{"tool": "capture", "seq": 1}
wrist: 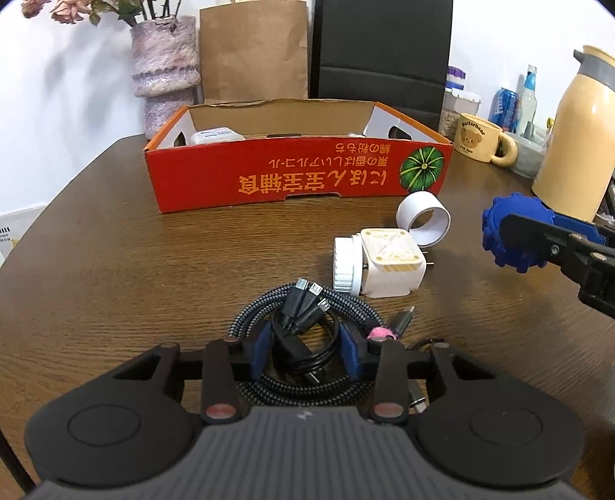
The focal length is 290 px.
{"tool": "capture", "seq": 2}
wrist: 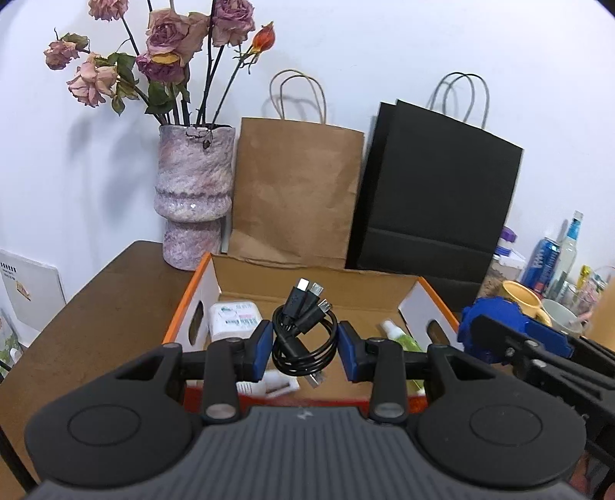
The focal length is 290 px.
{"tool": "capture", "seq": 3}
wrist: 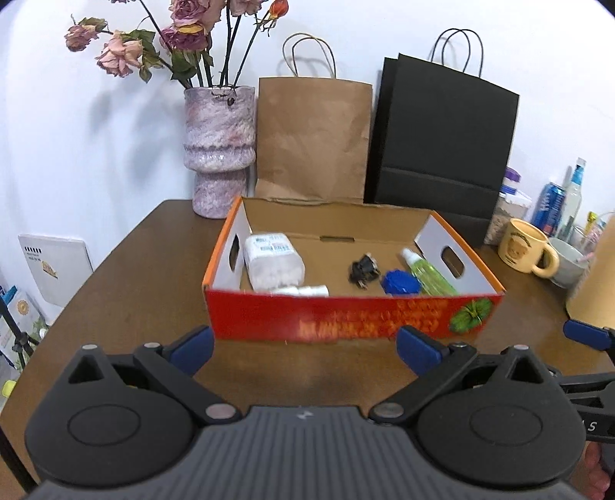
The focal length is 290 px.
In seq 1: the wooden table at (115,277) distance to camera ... 20.0 centimetres
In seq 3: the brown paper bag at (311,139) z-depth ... 47.9 centimetres
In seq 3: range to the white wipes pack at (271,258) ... 34.5 centimetres
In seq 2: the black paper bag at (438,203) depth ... 41.3 centimetres
